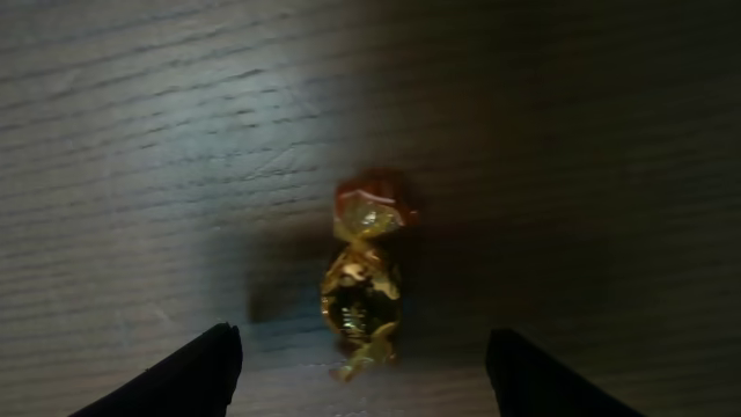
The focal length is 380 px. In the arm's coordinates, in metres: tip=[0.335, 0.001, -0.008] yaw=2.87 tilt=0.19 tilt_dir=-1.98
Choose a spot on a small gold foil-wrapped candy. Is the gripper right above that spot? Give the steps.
Small gold foil-wrapped candy: at (361, 278)
Spot straight below the gripper: (369, 328)
Error right in the picture ~ -0.002 m
Error up in the picture ~ 0.016 m
Picture right, in the arm's axes = (cos(yaw), sin(yaw)) = (cos(2.87), sin(2.87)) = (-0.963, 0.268)
Picture up, in the arm's axes = (-sin(yaw), cos(yaw)) = (-0.268, -0.963)
Move = error right * picture right + error up * picture up = -0.002 * (-0.963, 0.268) + 0.016 * (-0.268, -0.963) = (-0.002, -0.016) m
Goal = tip + move = (0.335, 0.001) + (-0.002, -0.016) = (0.333, -0.015) m
Length of the move = sqrt((-0.002)**2 + (-0.016)**2) = 0.016 m
Lined up (within 0.02 m)? 0.016 < 0.02, so yes
